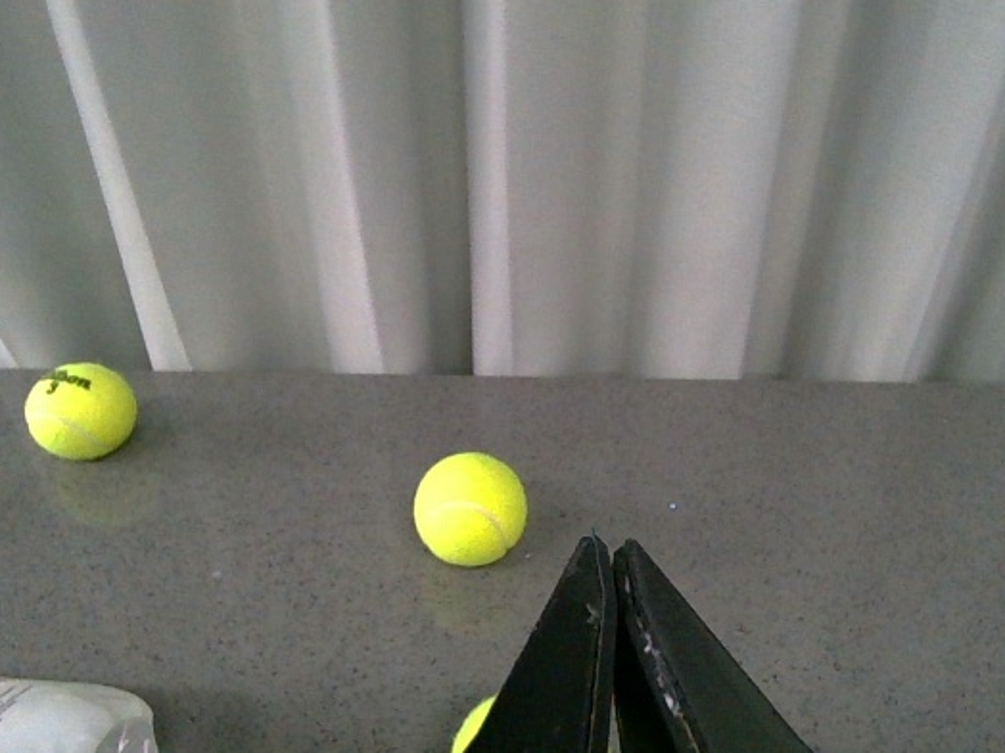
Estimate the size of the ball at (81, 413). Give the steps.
Real size ≈ 6.8 cm
Edge pixels: (81, 363), (81, 458)
Size in the image = 458 - 363 = 95 px
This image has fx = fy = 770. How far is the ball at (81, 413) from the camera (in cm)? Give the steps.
Distance = focal length * real size / size in the image = 770 * 6.8 / 95 = 55.1 cm
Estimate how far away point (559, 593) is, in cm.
8.6
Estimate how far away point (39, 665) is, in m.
0.403
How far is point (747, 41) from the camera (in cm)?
51.0
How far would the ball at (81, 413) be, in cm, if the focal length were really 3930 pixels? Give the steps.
Distance = focal length * real size / size in the image = 3930 * 6.8 / 95 = 281.3 cm
